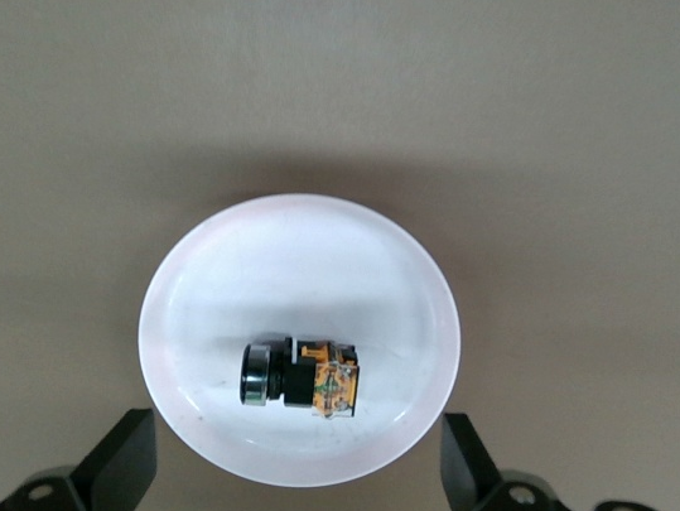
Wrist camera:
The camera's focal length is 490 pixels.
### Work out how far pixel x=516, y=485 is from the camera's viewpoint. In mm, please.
About 110 millimetres.

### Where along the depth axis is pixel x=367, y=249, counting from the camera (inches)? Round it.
It's roughly 11 inches from the lens.

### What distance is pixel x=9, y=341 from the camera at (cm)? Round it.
About 30 centimetres from the camera.

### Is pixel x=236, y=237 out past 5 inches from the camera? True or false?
True

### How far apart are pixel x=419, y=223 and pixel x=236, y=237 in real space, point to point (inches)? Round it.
The distance is about 4 inches.

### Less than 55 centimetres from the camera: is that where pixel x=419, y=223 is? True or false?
True

